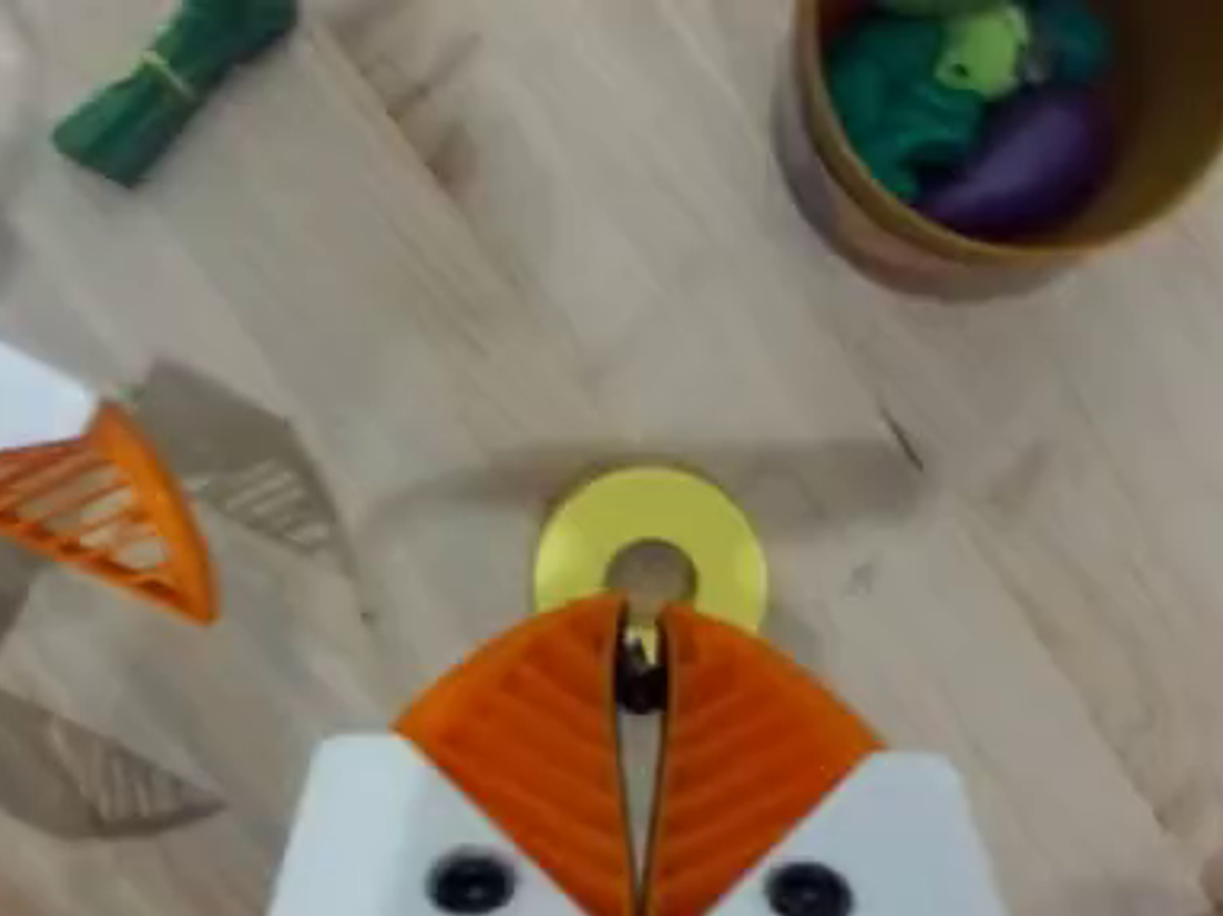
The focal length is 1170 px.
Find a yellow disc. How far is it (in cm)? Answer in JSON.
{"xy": [643, 505], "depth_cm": 43.6}
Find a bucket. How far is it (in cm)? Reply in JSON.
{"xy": [1176, 84], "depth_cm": 38.6}
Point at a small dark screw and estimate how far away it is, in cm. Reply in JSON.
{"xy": [806, 888], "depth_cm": 13.8}
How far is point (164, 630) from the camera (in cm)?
44.3
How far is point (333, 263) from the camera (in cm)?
43.2
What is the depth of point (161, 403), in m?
0.433
